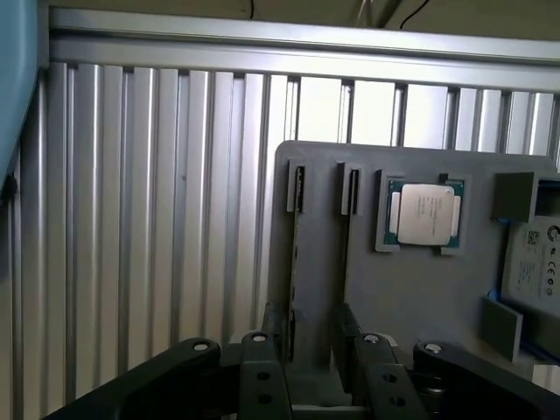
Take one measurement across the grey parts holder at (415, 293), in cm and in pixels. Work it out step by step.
Real size ~ 17.3 cm
Opposite edges: (270, 254), (501, 267)
Apparent size = sqrt((501 - 270)**2 + (267 - 254)**2) = 231 px
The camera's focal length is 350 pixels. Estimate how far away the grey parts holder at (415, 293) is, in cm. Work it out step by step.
Distance from the camera = focal length * real size / apparent size = 350 * 17.3 / 231 = 26.2 cm
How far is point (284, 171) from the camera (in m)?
0.249
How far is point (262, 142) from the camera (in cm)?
25.4
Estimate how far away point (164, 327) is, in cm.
26.0
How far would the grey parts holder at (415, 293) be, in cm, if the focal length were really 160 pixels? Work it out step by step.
Distance from the camera = focal length * real size / apparent size = 160 * 17.3 / 231 = 12.0 cm
